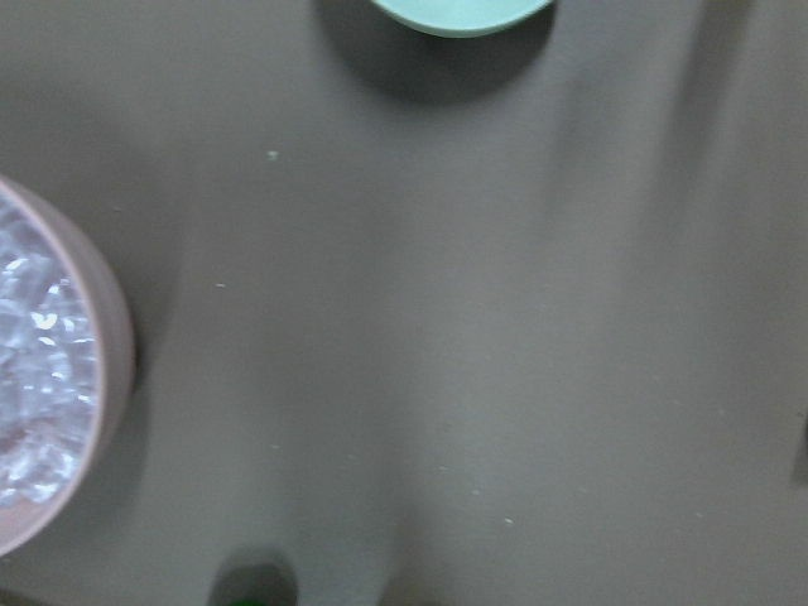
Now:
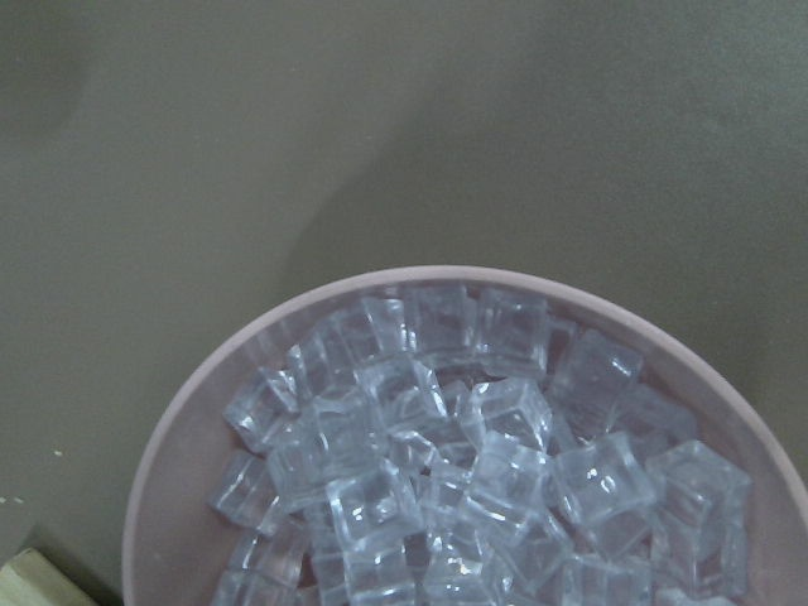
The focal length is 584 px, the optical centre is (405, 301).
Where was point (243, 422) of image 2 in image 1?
out of view
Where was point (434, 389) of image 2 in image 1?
out of view
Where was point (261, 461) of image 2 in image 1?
out of view
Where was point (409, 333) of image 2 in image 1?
out of view
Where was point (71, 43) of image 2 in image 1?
out of view
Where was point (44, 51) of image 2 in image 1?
out of view
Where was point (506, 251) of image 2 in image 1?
out of view
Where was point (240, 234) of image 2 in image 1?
out of view
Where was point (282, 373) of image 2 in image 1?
out of view
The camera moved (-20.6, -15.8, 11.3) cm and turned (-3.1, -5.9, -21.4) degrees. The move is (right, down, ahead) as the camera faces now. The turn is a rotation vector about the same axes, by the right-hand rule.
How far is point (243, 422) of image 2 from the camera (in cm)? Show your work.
Match in image 1: out of view, so can't triangulate
Depth ≈ 19.8 cm
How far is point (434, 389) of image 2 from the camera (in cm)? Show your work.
Match in image 1: out of view, so can't triangulate
Depth ≈ 19.3 cm
